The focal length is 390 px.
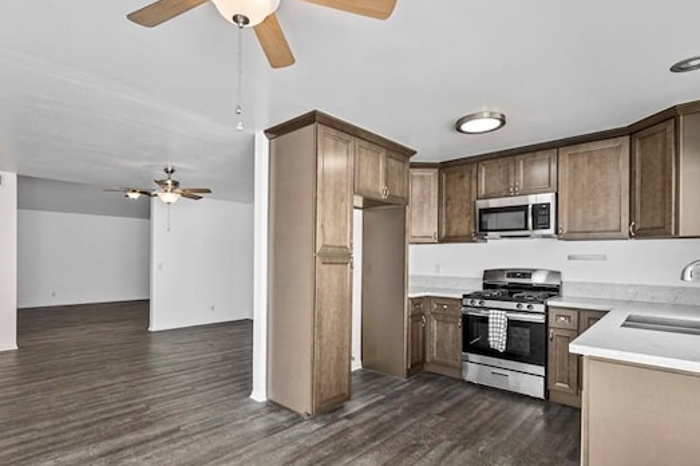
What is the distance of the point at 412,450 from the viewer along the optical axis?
2.70m

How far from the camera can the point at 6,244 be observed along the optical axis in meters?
4.99

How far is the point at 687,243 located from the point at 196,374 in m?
5.01

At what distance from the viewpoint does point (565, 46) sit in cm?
223

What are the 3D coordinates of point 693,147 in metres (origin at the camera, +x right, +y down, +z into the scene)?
(2.51, -0.61, 3.08)

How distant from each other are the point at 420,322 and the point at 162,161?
12.0ft

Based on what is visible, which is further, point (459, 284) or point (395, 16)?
point (459, 284)

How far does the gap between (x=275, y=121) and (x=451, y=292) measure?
276cm

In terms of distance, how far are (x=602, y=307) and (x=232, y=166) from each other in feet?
14.0

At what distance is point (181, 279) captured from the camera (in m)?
7.15

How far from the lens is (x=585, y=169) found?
384 centimetres

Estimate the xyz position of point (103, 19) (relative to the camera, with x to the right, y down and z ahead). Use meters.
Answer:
(-1.21, -1.04, 1.86)

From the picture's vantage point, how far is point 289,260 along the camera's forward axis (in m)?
3.39

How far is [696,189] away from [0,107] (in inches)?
207

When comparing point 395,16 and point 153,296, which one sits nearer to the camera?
point 395,16

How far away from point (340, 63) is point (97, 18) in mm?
1276

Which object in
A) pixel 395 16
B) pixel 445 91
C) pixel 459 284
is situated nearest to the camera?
pixel 395 16

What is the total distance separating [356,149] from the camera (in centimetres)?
362

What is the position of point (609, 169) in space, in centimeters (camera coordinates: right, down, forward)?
(232, -56, 372)

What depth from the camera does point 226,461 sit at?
97.0 inches

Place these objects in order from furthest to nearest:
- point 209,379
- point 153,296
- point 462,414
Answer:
point 153,296
point 209,379
point 462,414

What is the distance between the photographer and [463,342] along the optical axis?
4.21m

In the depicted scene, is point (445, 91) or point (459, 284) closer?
point (445, 91)
